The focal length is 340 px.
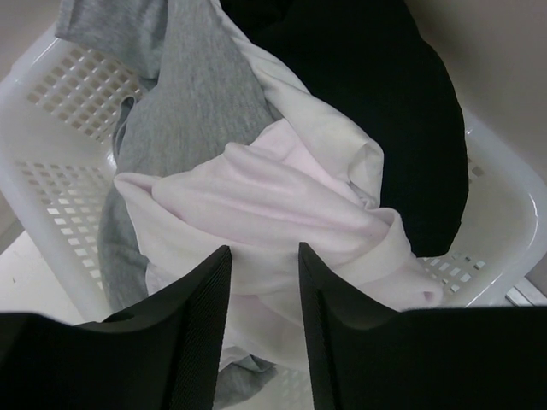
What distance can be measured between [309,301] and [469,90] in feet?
0.47

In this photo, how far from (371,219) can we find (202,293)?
96 millimetres

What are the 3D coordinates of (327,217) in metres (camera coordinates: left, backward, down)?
(-0.024, -0.156, 0.004)

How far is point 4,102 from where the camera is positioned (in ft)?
0.86

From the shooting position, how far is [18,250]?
369 mm

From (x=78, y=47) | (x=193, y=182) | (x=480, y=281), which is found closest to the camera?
(x=193, y=182)

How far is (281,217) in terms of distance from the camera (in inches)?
6.19

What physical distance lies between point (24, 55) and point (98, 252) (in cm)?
16.4

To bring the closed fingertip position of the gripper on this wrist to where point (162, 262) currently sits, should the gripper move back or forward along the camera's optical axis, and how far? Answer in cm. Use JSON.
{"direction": "forward", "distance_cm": 3.0}

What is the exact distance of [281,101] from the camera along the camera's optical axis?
0.570 ft

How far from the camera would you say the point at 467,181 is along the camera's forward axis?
182 mm

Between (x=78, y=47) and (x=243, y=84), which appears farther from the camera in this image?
(x=78, y=47)

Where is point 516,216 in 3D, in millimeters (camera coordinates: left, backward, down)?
(-136, -187, 5)

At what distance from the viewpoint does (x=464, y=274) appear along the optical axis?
0.20m

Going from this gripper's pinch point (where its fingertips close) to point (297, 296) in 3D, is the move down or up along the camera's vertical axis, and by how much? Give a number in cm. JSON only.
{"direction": "down", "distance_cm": 2.5}

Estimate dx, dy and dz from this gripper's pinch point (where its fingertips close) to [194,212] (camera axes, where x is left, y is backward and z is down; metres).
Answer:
(0.033, -0.011, -0.017)

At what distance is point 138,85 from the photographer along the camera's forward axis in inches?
12.53

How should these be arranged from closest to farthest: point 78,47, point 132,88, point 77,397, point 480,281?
point 77,397 → point 480,281 → point 78,47 → point 132,88

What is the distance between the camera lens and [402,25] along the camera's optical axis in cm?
15.3

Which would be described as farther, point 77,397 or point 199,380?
point 199,380

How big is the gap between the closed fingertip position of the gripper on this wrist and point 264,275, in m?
0.02

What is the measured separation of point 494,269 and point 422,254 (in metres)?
0.04

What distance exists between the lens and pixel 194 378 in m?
0.09

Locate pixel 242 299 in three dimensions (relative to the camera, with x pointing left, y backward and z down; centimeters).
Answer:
(1.7, -17.2, 4.7)

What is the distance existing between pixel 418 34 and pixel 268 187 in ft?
0.32

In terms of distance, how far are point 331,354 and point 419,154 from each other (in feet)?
0.45
